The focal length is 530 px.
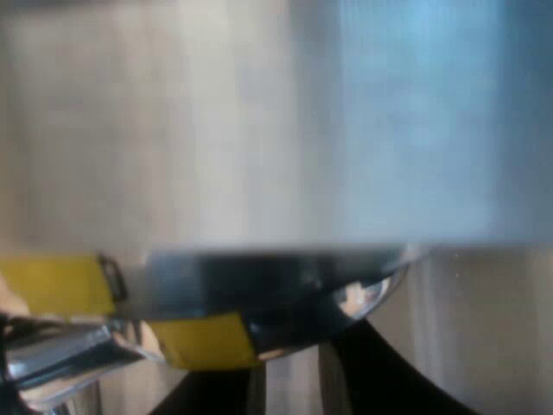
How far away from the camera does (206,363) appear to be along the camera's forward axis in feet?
0.288

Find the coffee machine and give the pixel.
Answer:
(259, 112)
